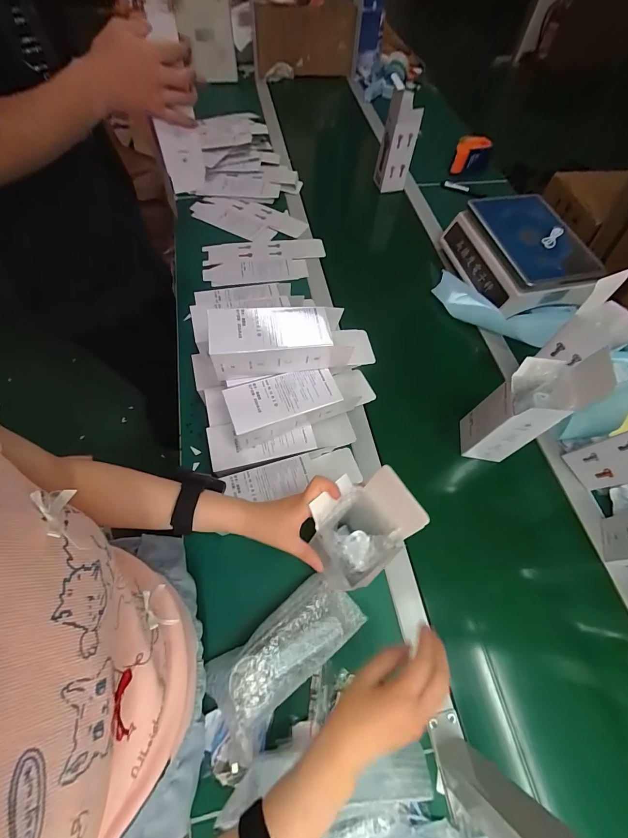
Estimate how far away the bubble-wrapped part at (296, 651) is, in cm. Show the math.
Opposite edges: (347, 592), (227, 713)
Physical size ~ 21.4 cm
Size in pixels = sqrt((347 - 227)**2 + (713 - 592)**2) = 170 px
Focal length ~ 340 px
Depth = focal length * physical size / size in pixels = 340 * 21.4 / 170 = 42.8 cm
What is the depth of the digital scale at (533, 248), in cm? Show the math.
Opposite edges: (472, 199), (579, 305)
Physical size ~ 34.0 cm
Size in pixels = sqrt((579 - 472)**2 + (305 - 199)**2) = 151 px
Depth = focal length * physical size / size in pixels = 340 * 34.0 / 151 = 76.6 cm
